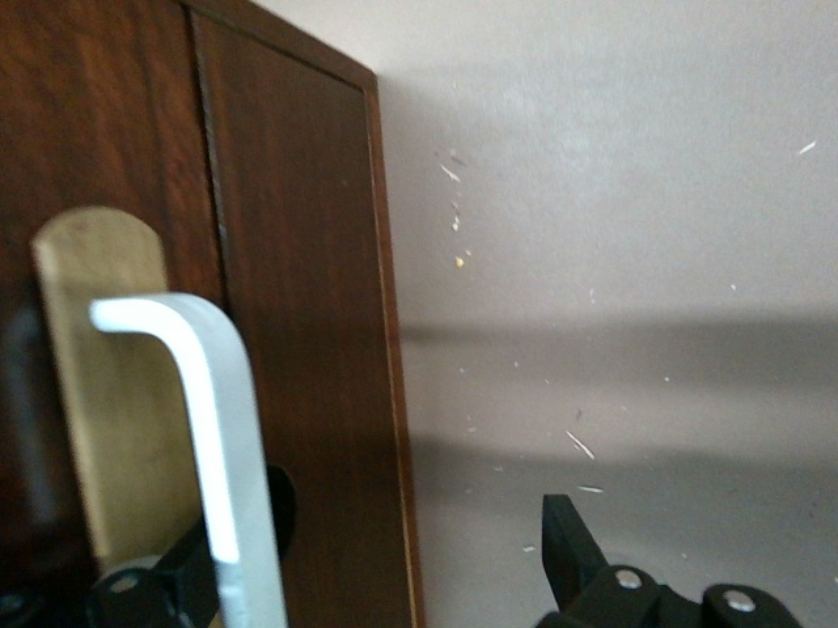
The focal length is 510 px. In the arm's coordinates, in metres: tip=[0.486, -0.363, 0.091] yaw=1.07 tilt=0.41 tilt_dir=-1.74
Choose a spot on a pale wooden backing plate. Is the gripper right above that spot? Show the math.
Pale wooden backing plate: at (111, 393)
Where the gripper would land: (475, 404)
Gap right in the image ≈ -0.038 m
Gap up in the image ≈ 0.057 m
Image right, in the arm's axes = (cos(yaw), sin(yaw)) = (cos(1.07), sin(1.07)) = (0.480, 0.877)
Image up, in the arm's axes = (-sin(yaw), cos(yaw)) = (-0.877, 0.480)
Move = gap right × image right + gap up × image up = -0.038 × (0.480, 0.877) + 0.057 × (-0.877, 0.480) = (-0.068, -0.006) m
New position = tip + move = (0.486, -0.363) + (-0.068, -0.006) = (0.418, -0.369) m
Length of the move = √((-0.068)² + (-0.006)²) = 0.068 m
Lined up (within 0.02 m)? 0.068 ≥ 0.02, so no
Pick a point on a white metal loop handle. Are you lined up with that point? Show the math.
White metal loop handle: at (210, 432)
Where the gripper would land: (475, 404)
Gap right in the image ≈ -0.010 m
Gap up in the image ≈ 0.052 m, ignoring height (the point only appears below the landing spot because of the viewpoint)
Image right, in the arm's axes = (cos(yaw), sin(yaw)) = (cos(1.07), sin(1.07)) = (0.480, 0.877)
Image up, in the arm's axes = (-sin(yaw), cos(yaw)) = (-0.877, 0.480)
Move = gap right × image right + gap up × image up = -0.010 × (0.480, 0.877) + 0.052 × (-0.877, 0.480) = (-0.050, 0.016) m
New position = tip + move = (0.486, -0.363) + (-0.050, 0.016) = (0.436, -0.347) m
Length of the move = √((-0.050)² + 0.016²) = 0.052 m
Lined up (within 0.02 m)? 0.052 ≥ 0.02, so no
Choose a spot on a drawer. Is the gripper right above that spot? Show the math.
Drawer: at (282, 327)
Where the gripper would land: (475, 404)
Gap right in the image ≈ -0.042 m
Gap up in the image ≈ 0.057 m
Image right, in the arm's axes = (cos(yaw), sin(yaw)) = (cos(1.07), sin(1.07)) = (0.480, 0.877)
Image up, in the arm's axes = (-sin(yaw), cos(yaw)) = (-0.877, 0.480)
Move = gap right × image right + gap up × image up = -0.042 × (0.480, 0.877) + 0.057 × (-0.877, 0.480) = (-0.070, -0.009) m
New position = tip + move = (0.486, -0.363) + (-0.070, -0.009) = (0.416, -0.372) m
Length of the move = √((-0.070)² + (-0.009)²) = 0.071 m
Lined up (within 0.02 m)? 0.071 ≥ 0.02, so no
